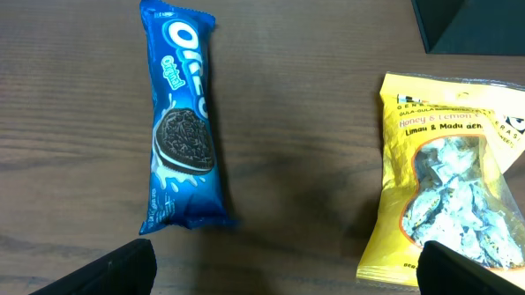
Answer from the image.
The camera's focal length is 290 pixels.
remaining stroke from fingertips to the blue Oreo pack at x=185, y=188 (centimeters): 6.6
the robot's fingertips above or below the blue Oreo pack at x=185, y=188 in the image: below
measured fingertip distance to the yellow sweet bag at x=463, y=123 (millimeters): 151
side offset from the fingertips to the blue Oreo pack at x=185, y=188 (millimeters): left: 55
